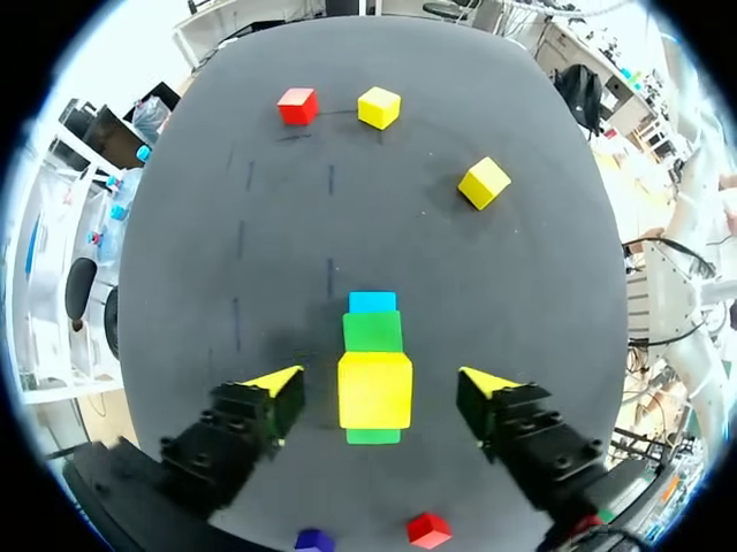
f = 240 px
* **more remote of pixel (480, 319) and the green cubes at (371, 331):** pixel (480, 319)
* **point-to-point distance pixel (480, 319)–pixel (536, 137) (metres):** 0.251
* **farther from lens, pixel (304, 459) or pixel (240, 409):** pixel (304, 459)
* **pixel (334, 212) range from camera (metres):** 0.195
* **pixel (536, 137) camera range (metres):** 0.224
* **pixel (456, 375) distance from lens (metres):** 0.180
* **pixel (334, 212) to the green cubes at (371, 331) dist (metres):** 0.115
* **pixel (302, 305) z-depth (metres):** 0.183
